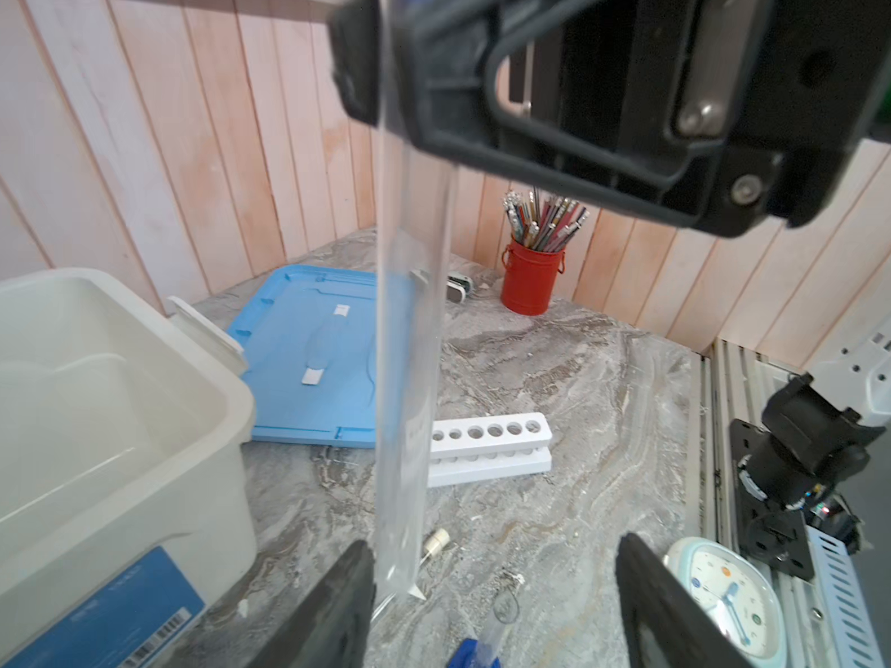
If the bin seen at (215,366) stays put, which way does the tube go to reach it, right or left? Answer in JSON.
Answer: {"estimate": "left"}
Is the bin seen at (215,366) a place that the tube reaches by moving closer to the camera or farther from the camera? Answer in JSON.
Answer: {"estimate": "farther"}
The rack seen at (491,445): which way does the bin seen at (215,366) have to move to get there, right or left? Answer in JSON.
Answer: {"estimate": "right"}
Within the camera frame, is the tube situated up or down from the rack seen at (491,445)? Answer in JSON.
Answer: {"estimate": "up"}
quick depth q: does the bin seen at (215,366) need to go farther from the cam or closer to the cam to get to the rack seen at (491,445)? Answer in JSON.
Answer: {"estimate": "farther"}
